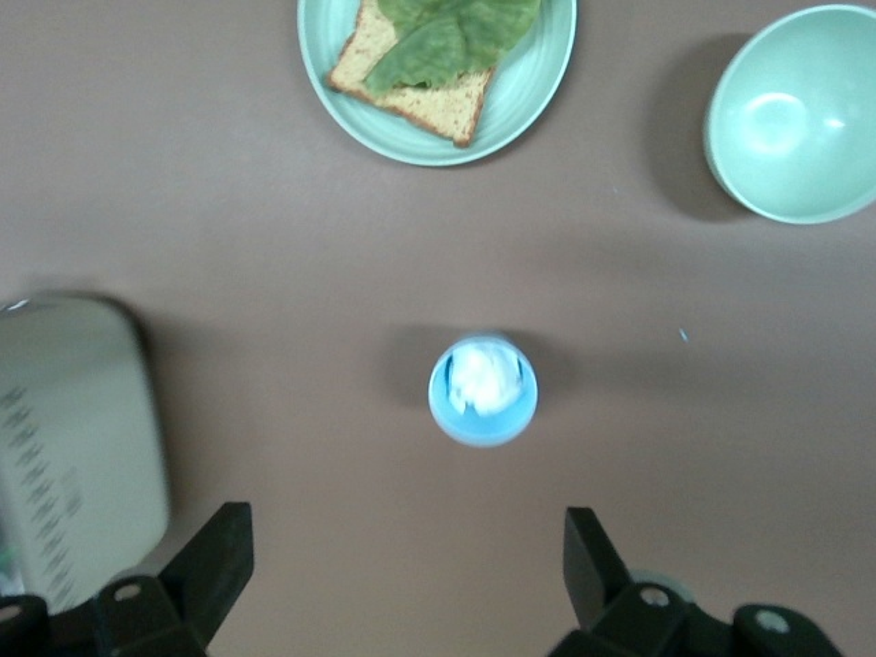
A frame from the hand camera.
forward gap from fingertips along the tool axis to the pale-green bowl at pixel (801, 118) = 0.237 metres
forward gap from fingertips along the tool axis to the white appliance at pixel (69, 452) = 0.207 metres
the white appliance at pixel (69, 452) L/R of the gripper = Left
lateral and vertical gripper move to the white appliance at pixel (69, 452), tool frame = 0.256 metres to the left / 0.040 metres down
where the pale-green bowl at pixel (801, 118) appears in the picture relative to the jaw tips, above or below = Above
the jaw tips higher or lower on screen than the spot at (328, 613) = Higher
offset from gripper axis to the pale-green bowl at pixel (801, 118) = 0.271 metres to the right / 0.199 metres up
